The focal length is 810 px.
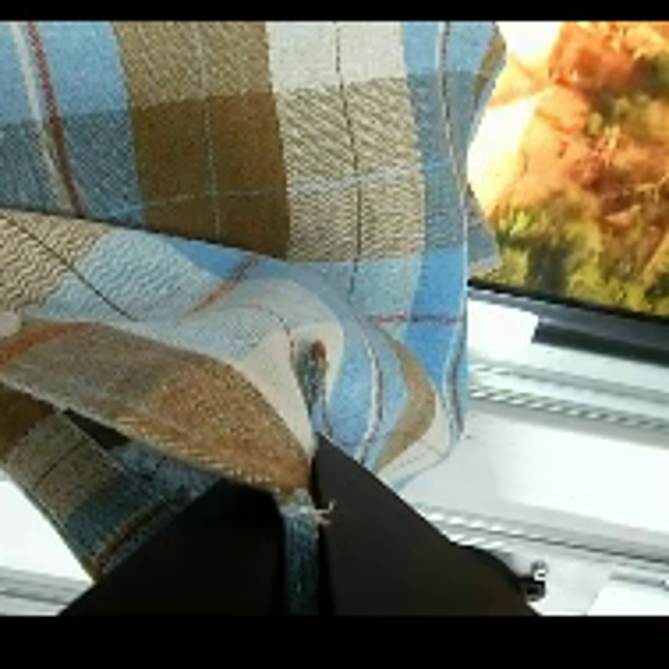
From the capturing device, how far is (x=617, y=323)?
409mm

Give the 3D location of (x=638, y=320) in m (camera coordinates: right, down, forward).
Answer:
(0.149, -0.007, 0.408)

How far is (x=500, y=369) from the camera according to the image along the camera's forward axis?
0.426 metres

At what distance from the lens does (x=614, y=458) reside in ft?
1.493

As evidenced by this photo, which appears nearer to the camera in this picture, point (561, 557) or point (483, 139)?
point (483, 139)

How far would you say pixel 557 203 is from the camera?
375 mm

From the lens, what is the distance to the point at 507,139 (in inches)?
14.11

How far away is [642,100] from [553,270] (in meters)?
0.084

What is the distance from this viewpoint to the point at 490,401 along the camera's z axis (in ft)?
1.433

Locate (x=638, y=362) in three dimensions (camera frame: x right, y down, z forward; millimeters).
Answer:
(155, 15, 422)

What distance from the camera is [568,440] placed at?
45.0 cm

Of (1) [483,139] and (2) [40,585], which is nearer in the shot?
(1) [483,139]

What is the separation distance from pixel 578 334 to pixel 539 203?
7.7 cm

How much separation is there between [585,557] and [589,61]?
29.2cm

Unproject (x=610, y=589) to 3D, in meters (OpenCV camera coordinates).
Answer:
(0.170, 0.158, 0.506)

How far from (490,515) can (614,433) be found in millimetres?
86

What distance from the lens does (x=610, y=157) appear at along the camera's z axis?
363 millimetres

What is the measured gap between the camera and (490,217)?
0.378m

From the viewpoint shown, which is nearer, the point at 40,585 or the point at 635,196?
the point at 635,196

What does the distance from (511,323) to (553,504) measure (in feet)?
0.420

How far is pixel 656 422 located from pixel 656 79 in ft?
0.607
